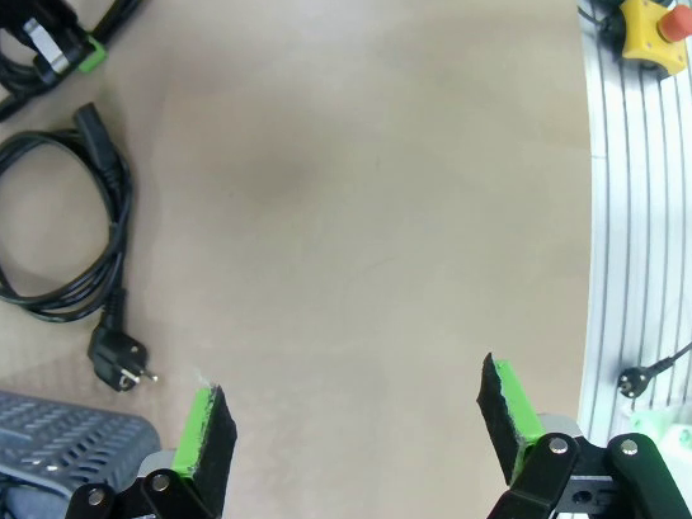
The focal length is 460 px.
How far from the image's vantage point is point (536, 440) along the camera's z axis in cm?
9.5

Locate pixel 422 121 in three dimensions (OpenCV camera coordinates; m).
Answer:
(0.050, -0.093, 0.297)

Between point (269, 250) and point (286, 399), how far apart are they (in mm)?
101

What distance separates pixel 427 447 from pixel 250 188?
21.6 centimetres

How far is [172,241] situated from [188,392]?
0.105m

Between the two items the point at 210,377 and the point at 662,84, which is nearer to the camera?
the point at 210,377

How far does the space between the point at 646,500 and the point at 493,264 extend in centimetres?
24.0

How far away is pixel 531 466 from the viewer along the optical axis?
0.085 meters

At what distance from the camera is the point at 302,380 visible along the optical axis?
30.1cm

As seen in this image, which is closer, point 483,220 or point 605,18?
point 483,220

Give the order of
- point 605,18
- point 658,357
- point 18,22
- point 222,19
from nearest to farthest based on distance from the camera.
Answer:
point 18,22, point 222,19, point 605,18, point 658,357

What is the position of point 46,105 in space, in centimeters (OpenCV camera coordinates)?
(-23.3, -11.9, 29.0)

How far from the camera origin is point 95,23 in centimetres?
28.8

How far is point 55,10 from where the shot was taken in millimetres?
193

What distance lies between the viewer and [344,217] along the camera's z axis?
0.298m

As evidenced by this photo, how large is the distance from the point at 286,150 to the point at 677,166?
0.466 m

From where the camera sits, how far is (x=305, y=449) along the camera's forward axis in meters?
0.303

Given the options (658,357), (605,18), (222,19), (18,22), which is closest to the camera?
(18,22)

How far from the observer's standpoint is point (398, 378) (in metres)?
0.303

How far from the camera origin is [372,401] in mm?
303

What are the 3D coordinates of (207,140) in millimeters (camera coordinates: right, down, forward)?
(-93, -80, 295)

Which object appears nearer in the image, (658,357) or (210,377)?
(210,377)

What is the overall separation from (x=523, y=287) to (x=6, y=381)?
0.411 metres
